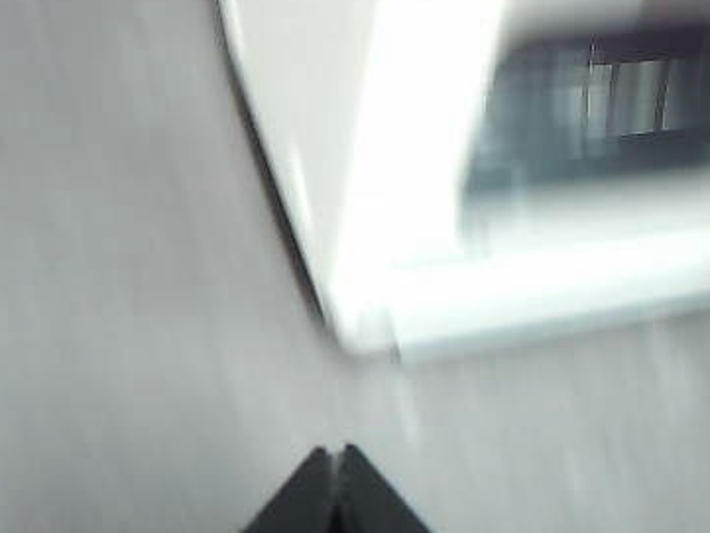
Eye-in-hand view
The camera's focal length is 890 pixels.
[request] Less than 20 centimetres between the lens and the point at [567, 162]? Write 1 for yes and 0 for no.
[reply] 0
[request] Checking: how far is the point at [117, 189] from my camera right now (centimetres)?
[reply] Somewhere near 42.6 centimetres.
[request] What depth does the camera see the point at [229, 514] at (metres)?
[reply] Roughly 0.317 metres.
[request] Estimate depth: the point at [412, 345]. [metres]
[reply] Depth: 0.380 metres.
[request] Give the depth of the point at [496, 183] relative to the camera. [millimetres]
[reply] It's 319 millimetres away.
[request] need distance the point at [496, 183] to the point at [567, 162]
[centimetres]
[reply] That's roughly 2.7 centimetres.
